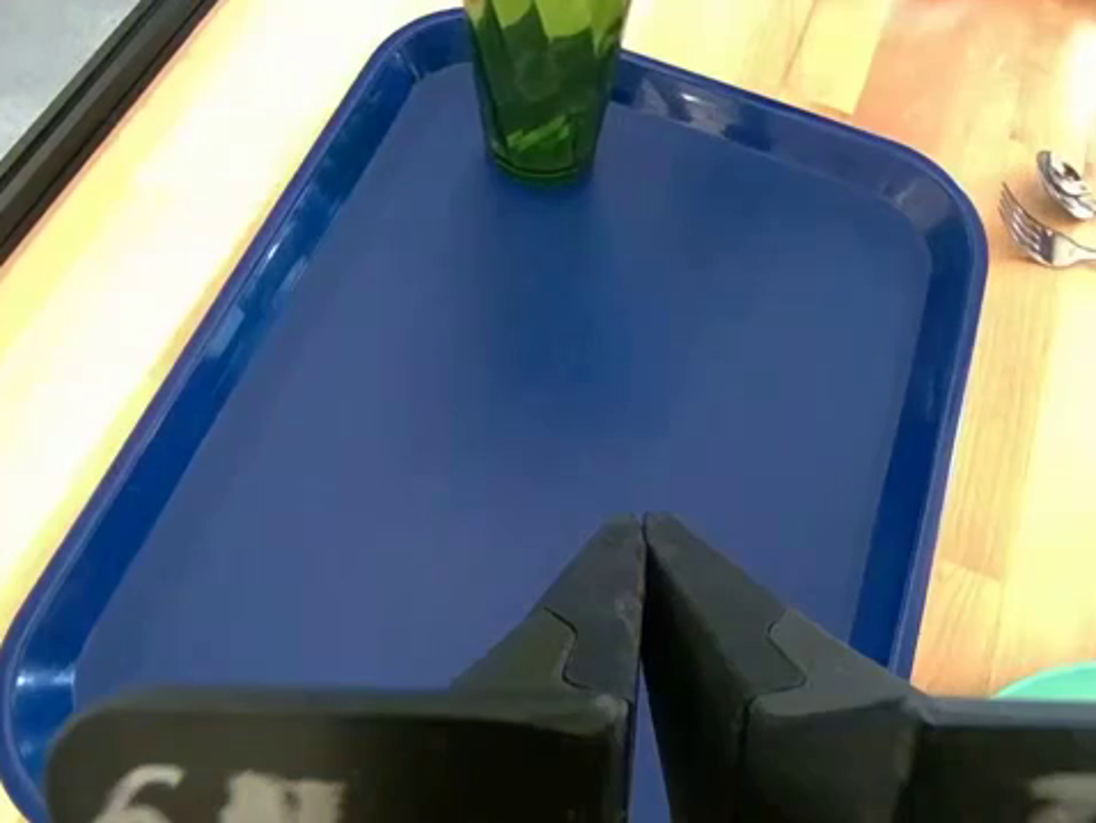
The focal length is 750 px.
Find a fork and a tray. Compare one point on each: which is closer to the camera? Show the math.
Fork: pixel (1051, 248), depth ≈ 42.5 cm
Tray: pixel (496, 354), depth ≈ 37.7 cm
Depths: 37.7 < 42.5
Answer: tray
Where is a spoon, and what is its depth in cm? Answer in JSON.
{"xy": [1067, 189], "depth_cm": 43.5}
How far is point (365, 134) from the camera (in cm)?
41.0
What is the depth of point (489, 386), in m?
0.370
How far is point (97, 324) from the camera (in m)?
0.365
